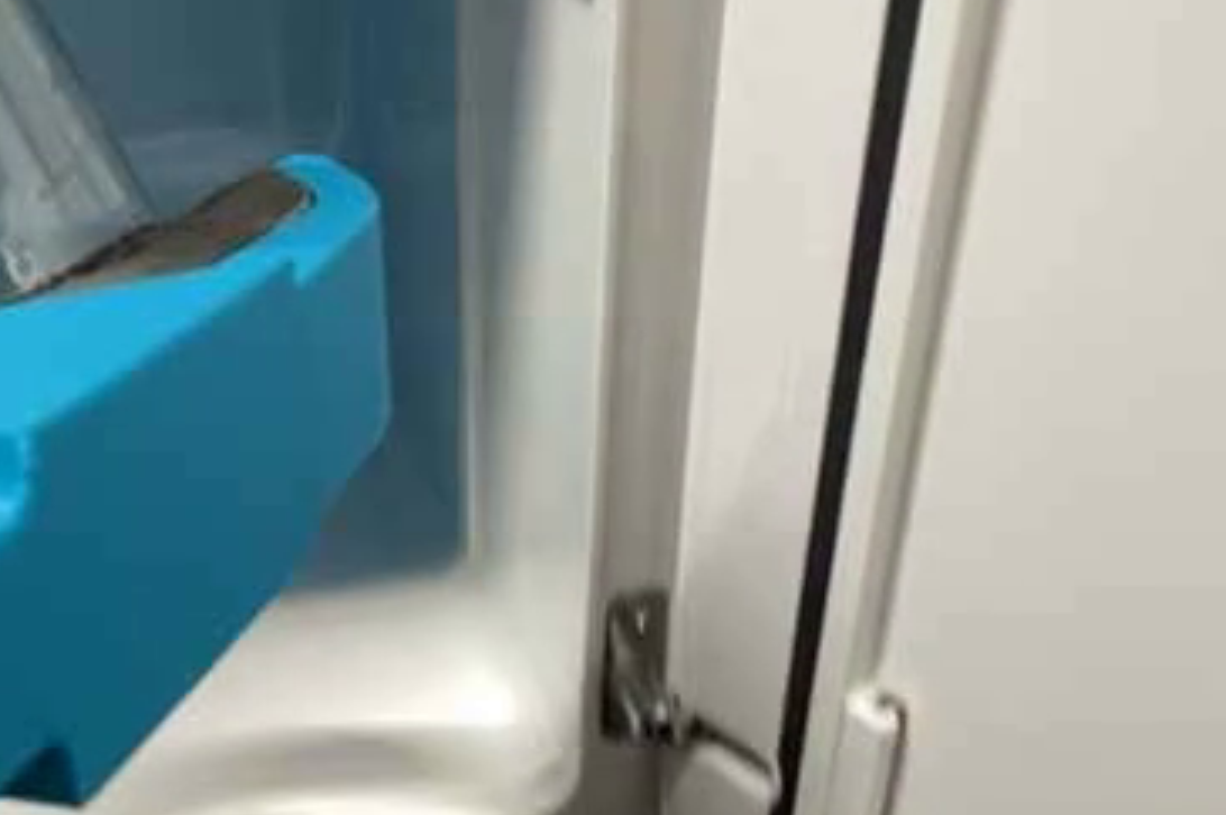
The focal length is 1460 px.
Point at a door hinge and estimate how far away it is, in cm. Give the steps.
Pixel: (641, 712)
Opposite edges: (633, 590), (650, 744)
Size in pixels = √((650 - 633)² + (744 - 590)²) = 155 px
Physical size ≈ 2.8 cm
Distance = focal length · physical size / size in pixels = 1460 · 2.8 / 155 = 26.4 cm
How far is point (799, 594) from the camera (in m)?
0.231
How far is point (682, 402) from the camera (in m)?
0.240
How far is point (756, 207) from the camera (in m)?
0.214
